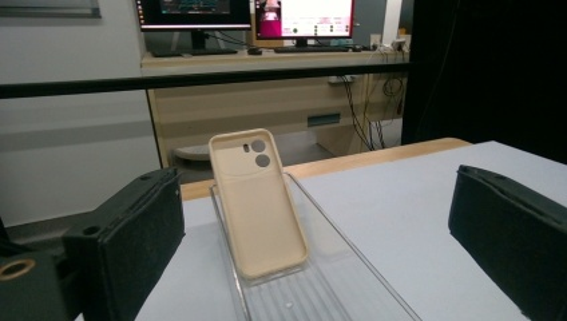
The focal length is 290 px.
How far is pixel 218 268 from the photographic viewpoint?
1.025 feet

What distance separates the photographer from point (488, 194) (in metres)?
0.068

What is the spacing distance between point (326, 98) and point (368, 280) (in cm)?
146.0

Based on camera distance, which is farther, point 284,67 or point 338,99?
point 338,99

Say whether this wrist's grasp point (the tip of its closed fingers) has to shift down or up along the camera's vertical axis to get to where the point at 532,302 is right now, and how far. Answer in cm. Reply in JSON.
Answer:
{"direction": "down", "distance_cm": 2.4}

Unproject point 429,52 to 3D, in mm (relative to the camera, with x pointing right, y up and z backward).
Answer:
(731, 532, -1433)

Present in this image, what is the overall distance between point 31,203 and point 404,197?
1573mm

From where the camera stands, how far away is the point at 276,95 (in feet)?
5.091

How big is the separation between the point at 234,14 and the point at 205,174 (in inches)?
39.53

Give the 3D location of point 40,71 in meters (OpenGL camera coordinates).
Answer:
(-0.956, 0.347, -1.131)

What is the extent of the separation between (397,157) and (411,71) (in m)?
0.964

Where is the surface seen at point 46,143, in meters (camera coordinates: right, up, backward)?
(-1.012, 0.067, -1.223)

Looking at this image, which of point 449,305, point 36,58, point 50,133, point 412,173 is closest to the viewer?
point 449,305

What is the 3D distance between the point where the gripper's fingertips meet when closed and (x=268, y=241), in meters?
0.220

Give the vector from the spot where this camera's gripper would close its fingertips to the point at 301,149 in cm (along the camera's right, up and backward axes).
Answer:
(13.5, 9.0, -219.7)

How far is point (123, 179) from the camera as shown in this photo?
1.396 meters

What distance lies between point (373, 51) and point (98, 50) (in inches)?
56.72

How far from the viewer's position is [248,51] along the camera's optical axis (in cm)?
155.5

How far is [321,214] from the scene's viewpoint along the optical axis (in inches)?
15.89

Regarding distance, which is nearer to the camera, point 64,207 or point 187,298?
point 187,298

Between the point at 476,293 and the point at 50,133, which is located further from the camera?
the point at 50,133

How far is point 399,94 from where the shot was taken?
1.851 m

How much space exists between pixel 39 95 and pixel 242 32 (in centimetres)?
124.1

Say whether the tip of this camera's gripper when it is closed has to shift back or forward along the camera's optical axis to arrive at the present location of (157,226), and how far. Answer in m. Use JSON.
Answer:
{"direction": "back", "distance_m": 0.034}

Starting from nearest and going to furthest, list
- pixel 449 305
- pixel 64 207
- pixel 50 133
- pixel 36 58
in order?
pixel 449 305, pixel 36 58, pixel 50 133, pixel 64 207

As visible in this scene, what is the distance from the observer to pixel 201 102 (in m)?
1.427

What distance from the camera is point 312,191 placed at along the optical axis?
0.462 m
